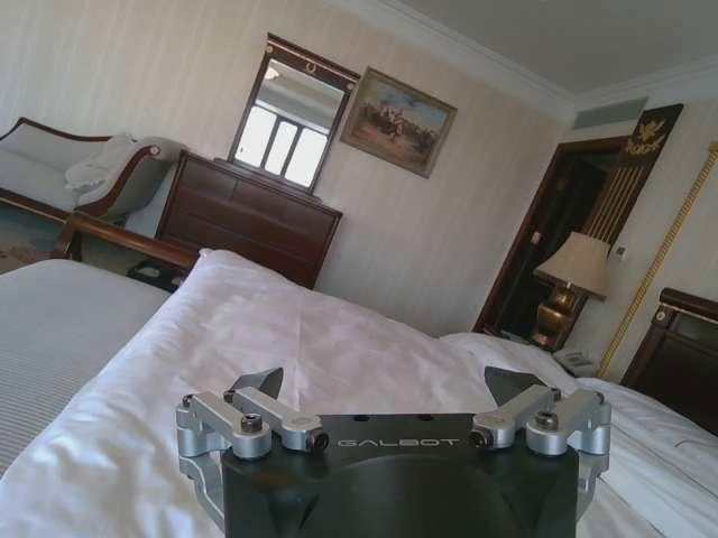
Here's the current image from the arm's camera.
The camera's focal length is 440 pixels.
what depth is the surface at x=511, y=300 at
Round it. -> 379 centimetres.
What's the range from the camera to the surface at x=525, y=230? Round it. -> 372 centimetres.
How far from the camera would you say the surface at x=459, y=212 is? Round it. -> 372 centimetres.
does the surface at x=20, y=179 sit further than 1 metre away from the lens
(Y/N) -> Y.
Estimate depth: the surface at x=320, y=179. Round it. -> 350 centimetres.
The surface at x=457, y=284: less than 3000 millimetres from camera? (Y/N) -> N.
